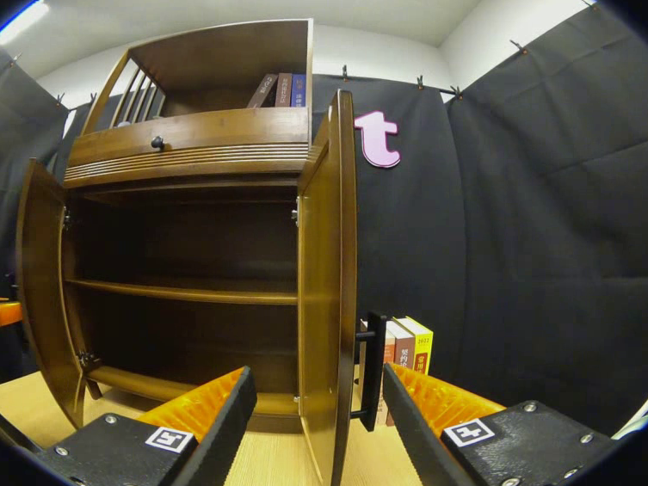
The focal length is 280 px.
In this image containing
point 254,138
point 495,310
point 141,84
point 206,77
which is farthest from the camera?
point 495,310

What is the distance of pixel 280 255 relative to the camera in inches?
31.59

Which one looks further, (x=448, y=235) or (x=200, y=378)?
(x=448, y=235)

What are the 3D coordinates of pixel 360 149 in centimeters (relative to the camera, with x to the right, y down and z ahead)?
(14.9, -43.0, 105.0)

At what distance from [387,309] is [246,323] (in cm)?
52.7

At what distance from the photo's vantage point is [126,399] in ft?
1.570

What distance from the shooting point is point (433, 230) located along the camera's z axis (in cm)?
103.5

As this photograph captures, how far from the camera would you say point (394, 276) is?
3.332 feet

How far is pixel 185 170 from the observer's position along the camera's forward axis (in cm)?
44.5

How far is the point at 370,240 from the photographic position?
1021 mm

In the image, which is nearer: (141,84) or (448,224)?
(141,84)

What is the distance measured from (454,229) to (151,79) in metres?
1.373

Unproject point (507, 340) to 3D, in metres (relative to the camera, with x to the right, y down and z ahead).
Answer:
(0.675, 0.403, 0.788)

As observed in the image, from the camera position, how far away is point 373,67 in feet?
5.245

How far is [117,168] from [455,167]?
47.23 inches

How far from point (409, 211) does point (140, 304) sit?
3.486ft

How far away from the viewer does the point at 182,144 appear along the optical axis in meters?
0.450

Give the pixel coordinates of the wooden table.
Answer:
[277, 484]
